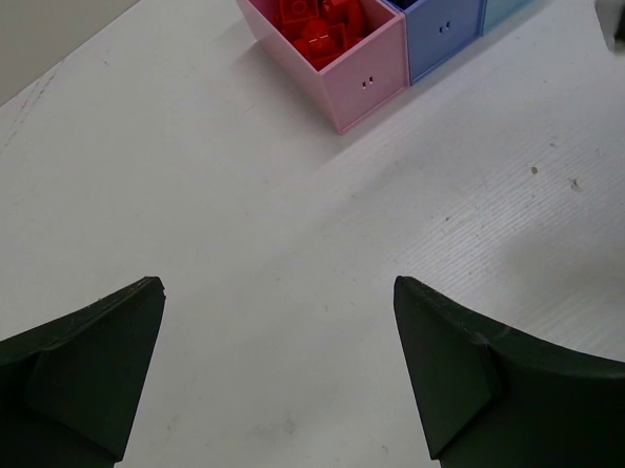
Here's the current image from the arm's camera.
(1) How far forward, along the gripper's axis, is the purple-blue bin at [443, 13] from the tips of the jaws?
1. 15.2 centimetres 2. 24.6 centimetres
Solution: 2.
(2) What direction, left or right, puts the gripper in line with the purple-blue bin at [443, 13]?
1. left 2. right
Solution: 2.
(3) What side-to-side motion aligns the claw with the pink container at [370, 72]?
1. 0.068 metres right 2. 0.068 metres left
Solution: 1.
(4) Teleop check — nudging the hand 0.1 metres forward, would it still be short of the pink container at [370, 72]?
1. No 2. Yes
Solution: 2.
